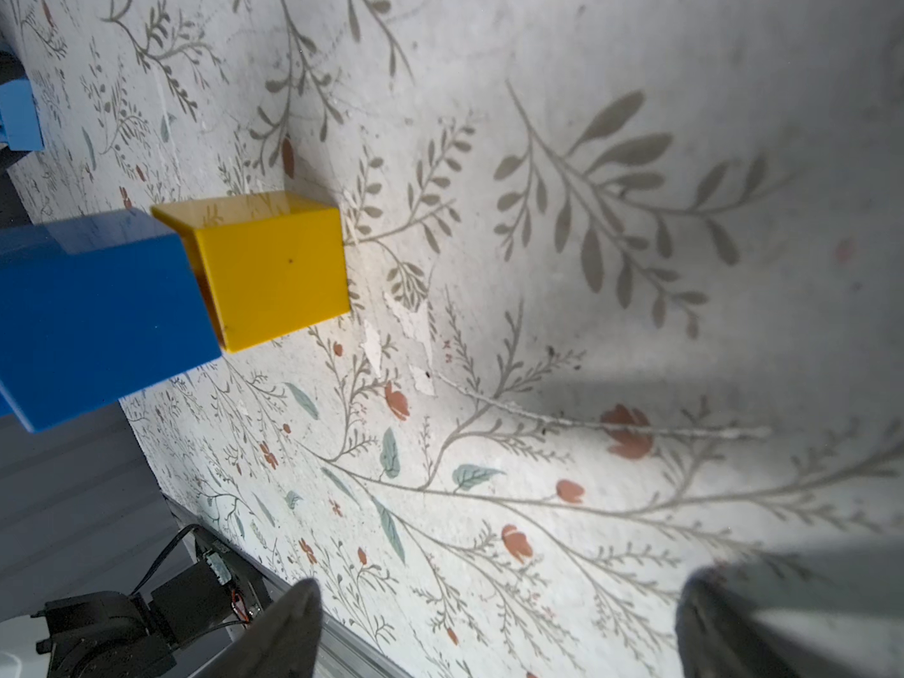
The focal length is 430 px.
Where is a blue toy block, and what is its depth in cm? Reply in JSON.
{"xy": [65, 309], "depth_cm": 8.9}
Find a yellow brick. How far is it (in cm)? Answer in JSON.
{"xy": [265, 242], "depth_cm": 11.5}
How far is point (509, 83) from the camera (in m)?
0.081
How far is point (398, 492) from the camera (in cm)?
16.6
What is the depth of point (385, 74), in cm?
9.9
